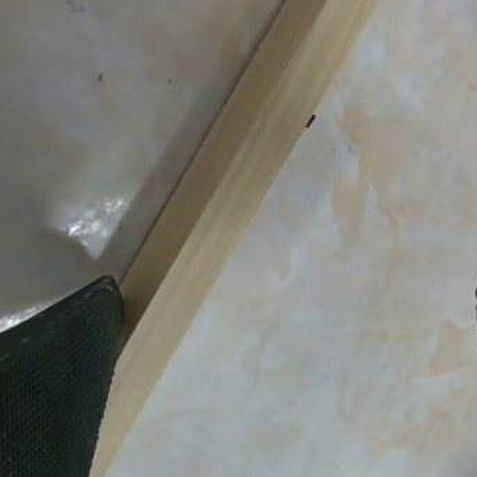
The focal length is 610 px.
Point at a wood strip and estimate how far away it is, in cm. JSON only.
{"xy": [200, 225], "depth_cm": 15.7}
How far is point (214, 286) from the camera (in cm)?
17.8
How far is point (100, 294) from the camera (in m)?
0.132
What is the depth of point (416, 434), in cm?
28.5
